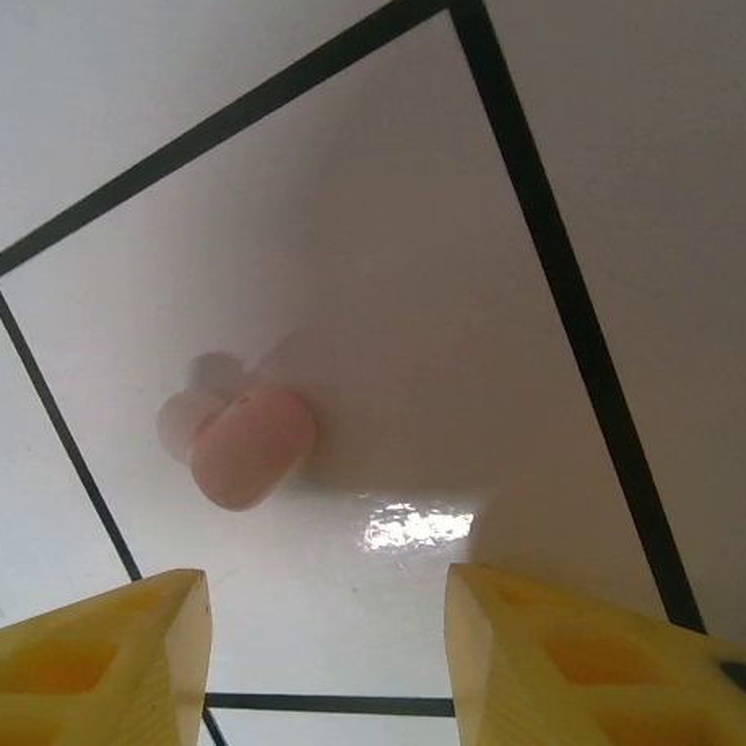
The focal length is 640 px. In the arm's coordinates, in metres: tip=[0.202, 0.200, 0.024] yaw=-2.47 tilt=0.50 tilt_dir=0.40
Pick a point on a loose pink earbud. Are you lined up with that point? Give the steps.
Loose pink earbud: at (254, 446)
Spot straight below the gripper: (365, 549)
Error right in the image ≈ -0.012 m
Error up in the image ≈ 0.021 m
Image right, in the arm's axes = (cos(yaw), sin(yaw)) = (cos(-2.47), sin(-2.47)) = (-0.783, -0.622)
Image up, in the arm's axes = (-sin(yaw), cos(yaw)) = (0.622, -0.783)
Move = error right × image right + error up × image up = -0.012 × (-0.783, -0.622) + 0.021 × (0.622, -0.783) = (0.022, -0.009) m
New position = tip + move = (0.202, 0.200) + (0.022, -0.009) = (0.224, 0.191) m
Length of the move = √(0.022² + (-0.009)²) = 0.024 m
Lined up (within 0.02 m)? 0.024 ≥ 0.02, so no
